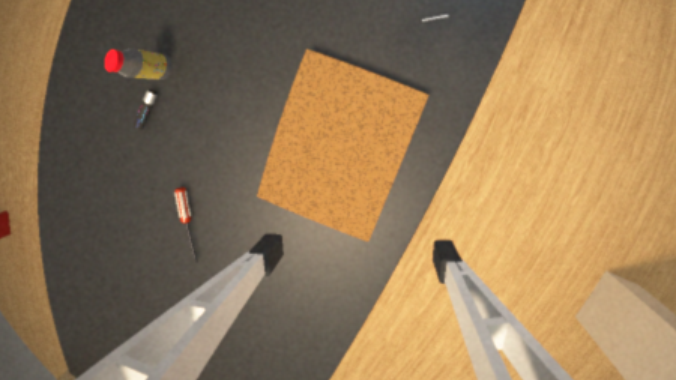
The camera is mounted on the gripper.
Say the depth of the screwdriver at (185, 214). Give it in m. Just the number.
0.497

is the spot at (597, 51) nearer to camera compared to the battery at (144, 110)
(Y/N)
N

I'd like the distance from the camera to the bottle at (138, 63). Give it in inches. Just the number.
15.0

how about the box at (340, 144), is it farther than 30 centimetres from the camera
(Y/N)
Y

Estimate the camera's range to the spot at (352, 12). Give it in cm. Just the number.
39.4

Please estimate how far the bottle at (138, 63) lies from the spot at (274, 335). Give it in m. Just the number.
0.512

